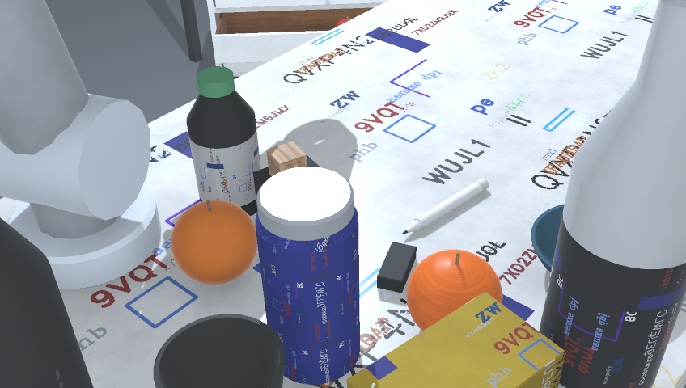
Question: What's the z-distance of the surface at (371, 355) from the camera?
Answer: approx. 54.3 cm

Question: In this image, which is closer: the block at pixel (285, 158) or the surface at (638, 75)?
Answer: the surface at (638, 75)

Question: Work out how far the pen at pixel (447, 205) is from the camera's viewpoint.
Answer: approx. 66.6 cm

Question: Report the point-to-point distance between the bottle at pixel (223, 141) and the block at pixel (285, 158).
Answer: approx. 5.3 cm

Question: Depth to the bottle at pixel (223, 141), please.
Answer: approx. 61.9 cm

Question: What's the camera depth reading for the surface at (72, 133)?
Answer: approx. 53.8 cm

